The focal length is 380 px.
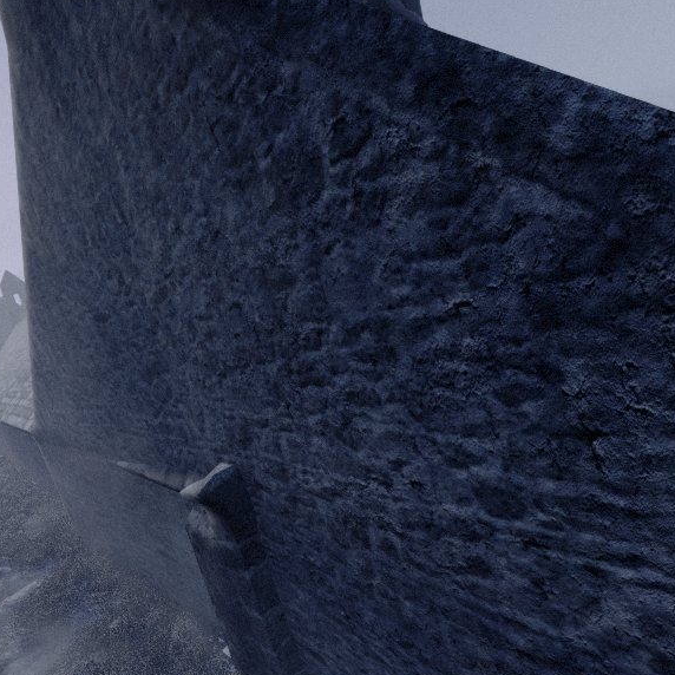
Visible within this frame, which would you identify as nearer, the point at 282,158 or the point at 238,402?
the point at 282,158

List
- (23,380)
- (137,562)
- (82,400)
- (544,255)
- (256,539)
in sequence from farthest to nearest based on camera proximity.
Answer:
1. (23,380)
2. (137,562)
3. (82,400)
4. (256,539)
5. (544,255)

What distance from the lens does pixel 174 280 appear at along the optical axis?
11.4 feet

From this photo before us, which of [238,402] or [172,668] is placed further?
[172,668]

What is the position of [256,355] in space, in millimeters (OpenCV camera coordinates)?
(-609, 144, 2867)

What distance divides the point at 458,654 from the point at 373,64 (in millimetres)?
3229

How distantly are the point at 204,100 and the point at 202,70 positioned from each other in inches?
6.3

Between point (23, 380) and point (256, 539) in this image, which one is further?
point (23, 380)

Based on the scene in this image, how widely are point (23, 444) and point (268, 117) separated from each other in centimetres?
1698

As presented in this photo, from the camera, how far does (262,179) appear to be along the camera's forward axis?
2.30 meters

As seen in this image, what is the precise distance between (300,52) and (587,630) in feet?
9.81

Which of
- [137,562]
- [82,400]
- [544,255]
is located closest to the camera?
[544,255]

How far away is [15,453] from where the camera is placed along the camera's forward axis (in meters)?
16.2

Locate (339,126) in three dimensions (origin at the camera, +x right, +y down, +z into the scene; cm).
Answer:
(1, -99, 183)

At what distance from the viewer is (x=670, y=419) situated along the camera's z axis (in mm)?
1220

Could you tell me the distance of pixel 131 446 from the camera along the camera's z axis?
558 centimetres

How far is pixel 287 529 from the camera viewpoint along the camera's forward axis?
333 centimetres

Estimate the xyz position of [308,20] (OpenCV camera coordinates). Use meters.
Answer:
(-0.14, -1.50, 1.86)

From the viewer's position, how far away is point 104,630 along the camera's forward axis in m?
5.96

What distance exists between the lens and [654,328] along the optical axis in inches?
47.0

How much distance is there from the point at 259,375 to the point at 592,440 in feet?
7.20

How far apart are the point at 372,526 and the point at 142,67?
12.0 feet

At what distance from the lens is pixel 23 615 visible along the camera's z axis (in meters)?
6.95
